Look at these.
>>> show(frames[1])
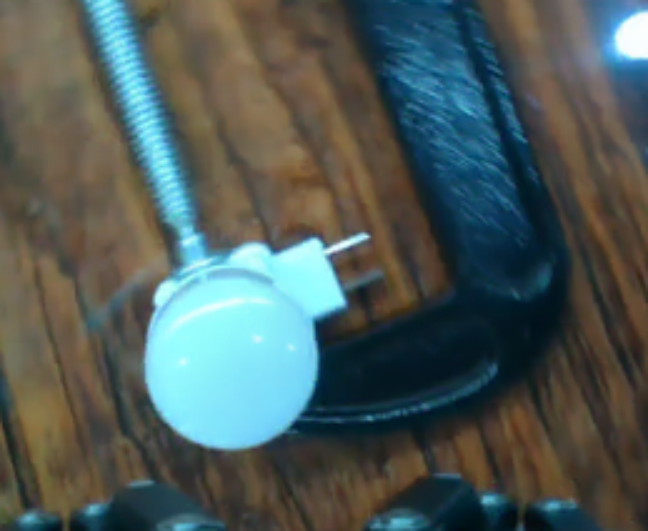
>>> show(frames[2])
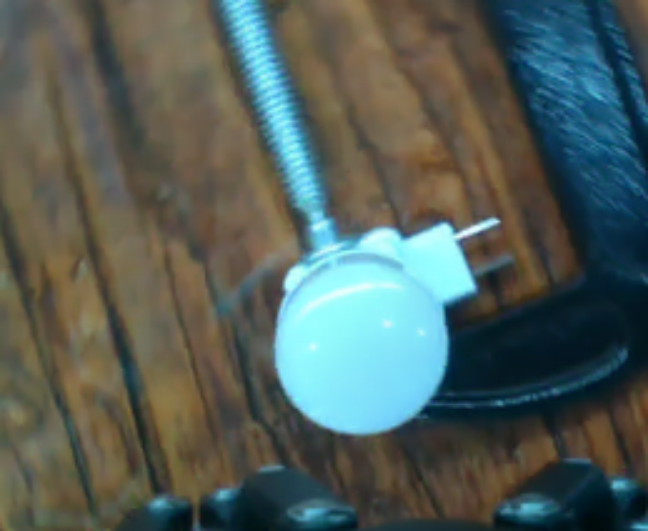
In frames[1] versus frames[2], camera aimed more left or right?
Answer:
right
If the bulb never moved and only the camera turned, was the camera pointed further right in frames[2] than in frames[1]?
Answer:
no
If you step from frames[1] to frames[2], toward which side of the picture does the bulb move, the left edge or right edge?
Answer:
right edge
